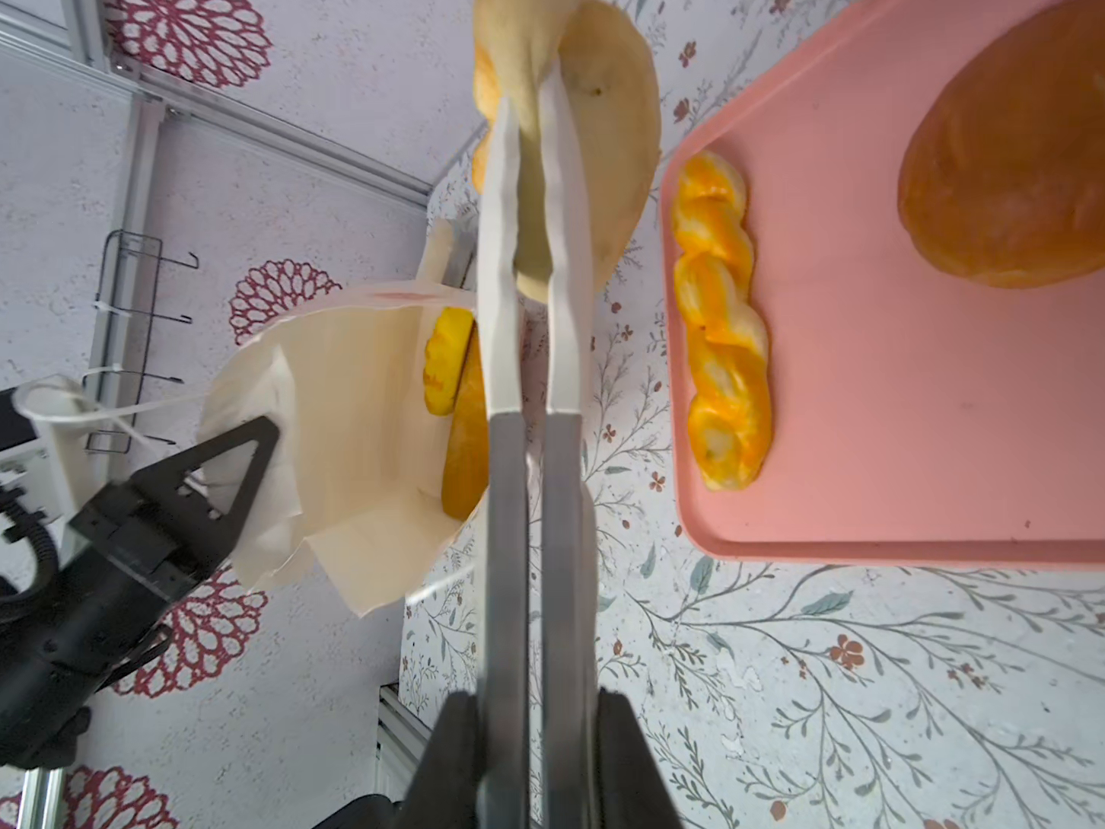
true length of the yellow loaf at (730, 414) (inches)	7.7
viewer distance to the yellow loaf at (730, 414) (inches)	11.3
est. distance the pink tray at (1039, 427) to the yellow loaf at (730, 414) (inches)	4.9
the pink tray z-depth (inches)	7.9
